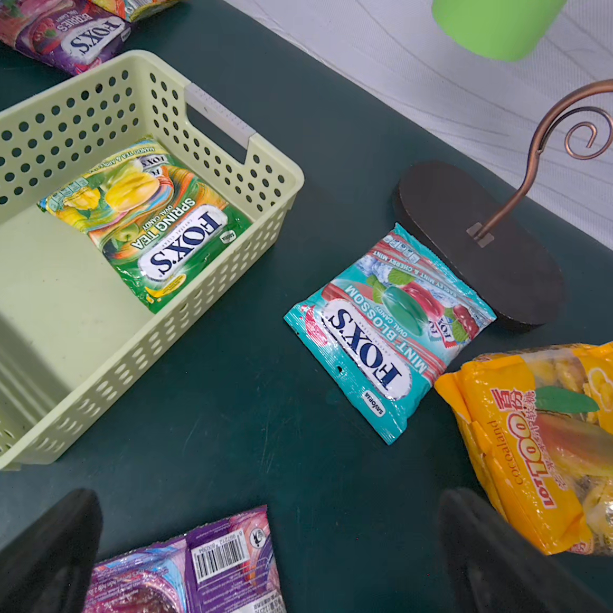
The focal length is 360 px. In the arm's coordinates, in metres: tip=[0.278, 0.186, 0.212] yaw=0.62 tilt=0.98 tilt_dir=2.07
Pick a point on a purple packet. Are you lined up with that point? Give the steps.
Purple packet: pixel (185, 581)
Spot straight below the gripper: (220, 516)
Error right in the picture: about -0.021 m
Error up in the picture: about -0.036 m
Picture right, in the arm's axes = (cos(yaw), sin(yaw)) = (cos(0.62), sin(0.62)) = (0.814, 0.581)
Picture up, in the arm's axes = (-sin(yaw), cos(yaw)) = (-0.581, 0.814)
Move = error right * picture right + error up * picture up = -0.021 * (0.814, 0.581) + (-0.036) * (-0.581, 0.814) = (0.004, -0.042) m
Goal = tip + move = (0.278, 0.186) + (0.004, -0.042) = (0.282, 0.144) m
Length of the move = sqrt(0.004^2 + (-0.042)^2) = 0.042 m
Lined up (within 0.02 m)? 0.042 >= 0.02, so no
